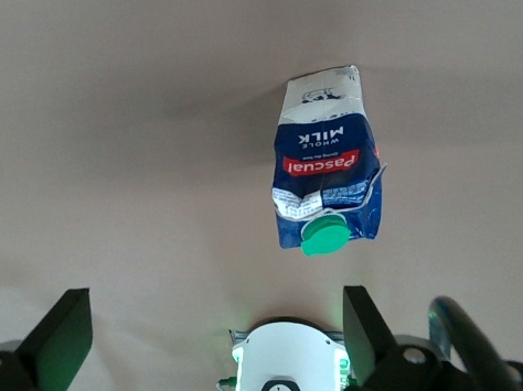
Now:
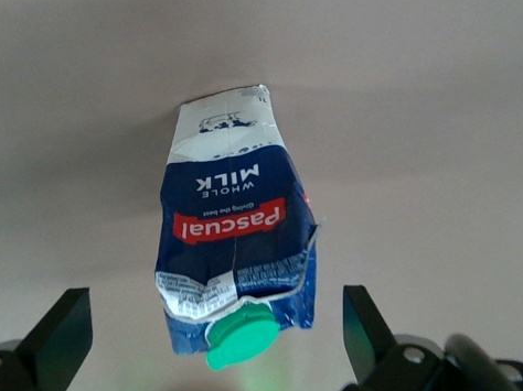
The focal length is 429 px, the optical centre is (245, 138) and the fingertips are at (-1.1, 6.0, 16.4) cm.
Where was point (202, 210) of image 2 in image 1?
[302, 156]
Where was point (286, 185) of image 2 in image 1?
[361, 141]
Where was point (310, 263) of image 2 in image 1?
[376, 195]
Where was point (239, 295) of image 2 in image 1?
[324, 206]
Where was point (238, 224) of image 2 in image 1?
[326, 165]
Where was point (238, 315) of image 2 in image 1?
[322, 220]
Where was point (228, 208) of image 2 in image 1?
[320, 155]
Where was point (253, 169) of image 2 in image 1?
[339, 129]
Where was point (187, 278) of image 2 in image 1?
[291, 193]
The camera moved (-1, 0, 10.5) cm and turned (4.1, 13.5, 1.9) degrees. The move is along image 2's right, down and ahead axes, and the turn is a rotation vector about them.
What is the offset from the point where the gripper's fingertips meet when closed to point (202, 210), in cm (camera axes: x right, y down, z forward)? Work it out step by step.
In image 1: (302, 156)
Lens distortion: small
With the camera's turn undone = (302, 156) rotated by (-4.1, -13.5, -1.9) degrees = (202, 187)
Shift in y = 187 - 210 = -23 px
Pixels from centre = 187 - 138 = 49 px
Depth = (focal length * move down - pixels from centre * move ahead) / shift = (429 * 0 - 49 * 10.5) / (-23) = (0 - 514.5) / (-23) = -514.5 / (-23) = 22.4 cm
Right of the camera = (x - centre x) * depth / focal length = (202 - 245) * 22.4 / 429 = -2.2 cm
Down from the camera = (y - centre y) * depth / focal length = (210 - 138) * 22.4 / 429 = 3.8 cm
Offset = (right, down, depth) - fingertips = (-2.2, 3.8, 22.4) - (-1.1, 6.0, 16.4) = (-1.1, -2.2, 6.0) cm
Between the fingers? no
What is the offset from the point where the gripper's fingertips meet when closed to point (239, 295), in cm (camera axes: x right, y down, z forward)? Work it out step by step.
In image 1: (324, 206)
Lens distortion: small
With the camera's turn undone = (324, 206) rotated by (-4.1, -13.5, -1.9) degrees = (225, 236)
Shift in y = 236 - 295 = -59 px
Pixels from centre = 236 - 138 = 98 px
Depth = (focal length * move down - pixels from centre * move ahead) / shift = (429 * 0 - 98 * 10.5) / (-59) = (0 - 1029) / (-59) = -1029 / (-59) = 17.4 cm
Right of the camera = (x - centre x) * depth / focal length = (239 - 245) * 17.4 / 429 = -0.2 cm
Down from the camera = (y - centre y) * depth / focal length = (295 - 138) * 17.4 / 429 = 6.4 cm
Offset = (right, down, depth) - fingertips = (-0.2, 6.4, 17.4) - (-1.1, 6.0, 16.4) = (0.9, 0.4, 1.0) cm
Between the fingers? maybe
